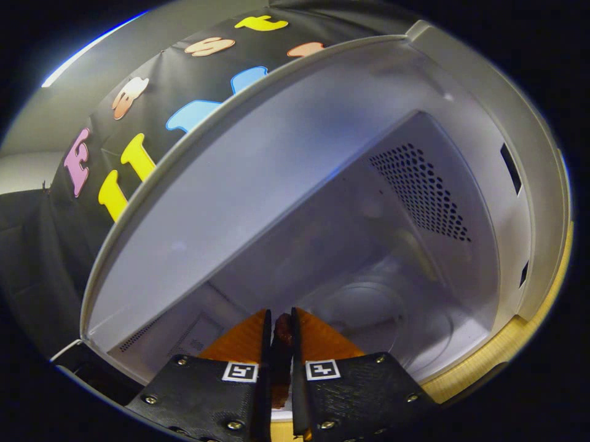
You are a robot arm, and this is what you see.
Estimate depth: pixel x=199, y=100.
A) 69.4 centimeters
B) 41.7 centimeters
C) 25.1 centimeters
B) 41.7 centimeters
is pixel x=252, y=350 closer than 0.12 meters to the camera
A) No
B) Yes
B) Yes
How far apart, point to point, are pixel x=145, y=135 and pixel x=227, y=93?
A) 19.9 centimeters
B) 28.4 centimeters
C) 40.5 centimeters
B) 28.4 centimeters
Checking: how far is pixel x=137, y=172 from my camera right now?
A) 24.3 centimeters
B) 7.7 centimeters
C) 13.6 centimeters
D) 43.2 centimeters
D) 43.2 centimeters
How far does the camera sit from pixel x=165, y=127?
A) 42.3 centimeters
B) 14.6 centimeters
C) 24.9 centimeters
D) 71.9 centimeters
A) 42.3 centimeters
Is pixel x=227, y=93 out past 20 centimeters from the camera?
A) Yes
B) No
A) Yes
